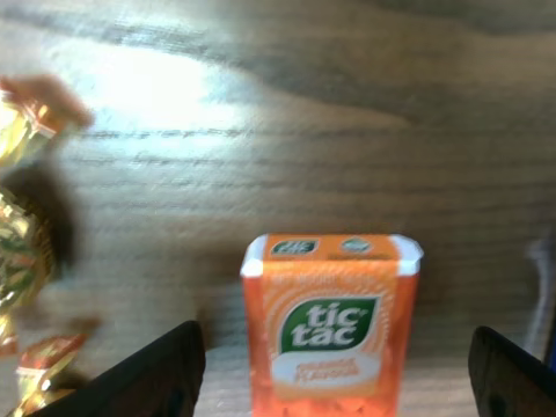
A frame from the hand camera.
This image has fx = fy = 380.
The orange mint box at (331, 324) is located 16 millimetres from the end effector's fingertips.
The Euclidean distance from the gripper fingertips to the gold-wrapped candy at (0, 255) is 76 millimetres.
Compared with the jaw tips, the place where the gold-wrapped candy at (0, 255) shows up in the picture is higher.
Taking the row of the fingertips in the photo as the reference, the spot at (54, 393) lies below it.
